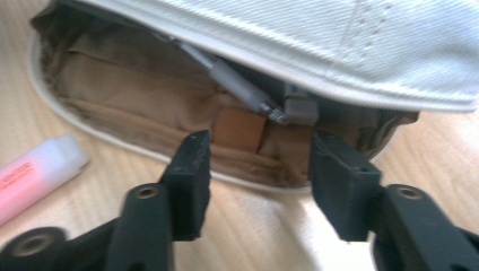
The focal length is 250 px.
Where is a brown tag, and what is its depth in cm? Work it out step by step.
Location: (240, 129)
Endpoints: (214, 123), (261, 135)
Size in pixels = sqrt((261 - 214)^2 + (135 - 123)^2) = 49 px
True size: about 2.6 cm
Distance from the camera = focal length * true size / size in pixels = 250 * 2.6 / 49 = 13.3 cm
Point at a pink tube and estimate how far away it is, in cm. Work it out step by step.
Location: (34, 174)
Endpoints: (21, 157), (46, 195)
Size in pixels = sqrt((46 - 21)^2 + (195 - 157)^2) = 45 px
True size: about 2.3 cm
Distance from the camera = focal length * true size / size in pixels = 250 * 2.3 / 45 = 12.8 cm
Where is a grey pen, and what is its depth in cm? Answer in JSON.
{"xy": [237, 85], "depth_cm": 14.0}
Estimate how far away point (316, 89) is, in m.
0.083
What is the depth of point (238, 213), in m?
0.127
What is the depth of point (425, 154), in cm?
13.9
